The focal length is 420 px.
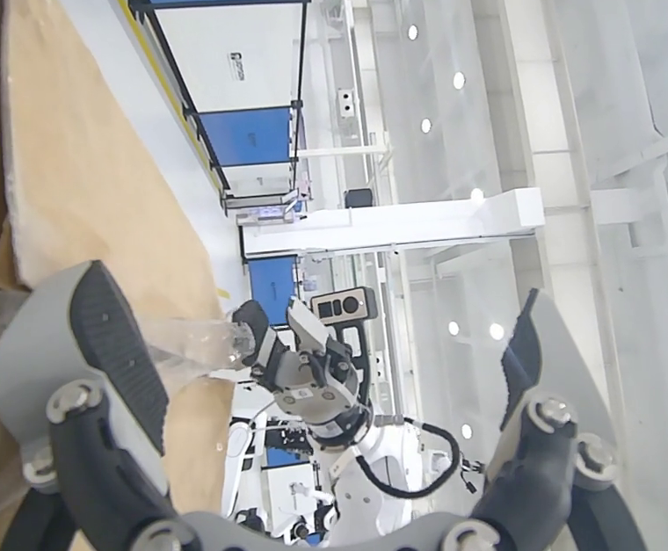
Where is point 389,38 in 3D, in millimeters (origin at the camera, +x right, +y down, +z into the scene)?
(1178, -5031, 8813)

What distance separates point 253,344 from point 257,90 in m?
3.703

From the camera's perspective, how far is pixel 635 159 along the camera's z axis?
571.2 cm

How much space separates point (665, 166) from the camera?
5.202 metres

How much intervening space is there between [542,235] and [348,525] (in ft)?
24.101

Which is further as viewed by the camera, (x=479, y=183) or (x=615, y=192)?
(x=479, y=183)

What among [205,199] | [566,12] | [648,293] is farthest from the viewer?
[566,12]

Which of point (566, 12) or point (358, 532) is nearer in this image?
point (358, 532)

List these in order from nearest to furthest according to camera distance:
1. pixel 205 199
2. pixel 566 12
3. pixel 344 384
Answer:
pixel 344 384 → pixel 205 199 → pixel 566 12

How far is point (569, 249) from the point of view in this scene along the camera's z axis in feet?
22.328

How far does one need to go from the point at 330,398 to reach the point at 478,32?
9.554 meters

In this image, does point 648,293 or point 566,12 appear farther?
point 566,12

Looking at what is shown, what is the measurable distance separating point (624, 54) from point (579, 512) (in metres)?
7.522

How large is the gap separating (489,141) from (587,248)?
9.084 ft

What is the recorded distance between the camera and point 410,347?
29.679ft

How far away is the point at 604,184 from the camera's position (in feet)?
21.653

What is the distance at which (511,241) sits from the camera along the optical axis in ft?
25.823

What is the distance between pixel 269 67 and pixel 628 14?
532.4 centimetres

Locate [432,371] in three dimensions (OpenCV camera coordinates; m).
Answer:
(2.076, 2.028, 8.960)

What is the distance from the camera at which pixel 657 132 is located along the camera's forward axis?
5330 mm

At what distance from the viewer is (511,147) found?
800.2 cm

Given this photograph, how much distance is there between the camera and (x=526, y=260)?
24.862 feet

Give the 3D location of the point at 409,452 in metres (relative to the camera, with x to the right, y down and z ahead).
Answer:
(0.077, 0.180, 0.428)
